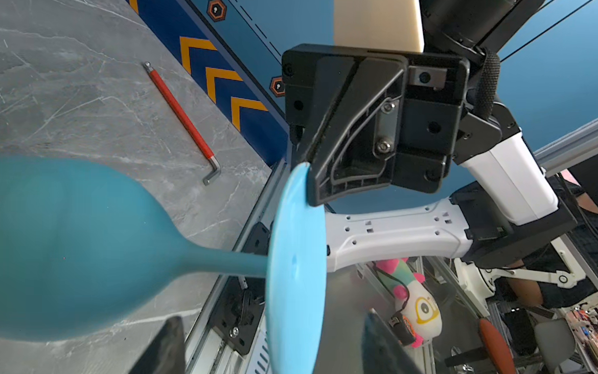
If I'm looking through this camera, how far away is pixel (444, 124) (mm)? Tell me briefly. Close to 191mm.
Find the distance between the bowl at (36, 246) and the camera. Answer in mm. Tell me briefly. Roughly 132mm.
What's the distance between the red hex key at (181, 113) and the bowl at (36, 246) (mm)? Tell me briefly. About 489mm.
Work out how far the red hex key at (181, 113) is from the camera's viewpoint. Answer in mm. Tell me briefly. Around 587mm.
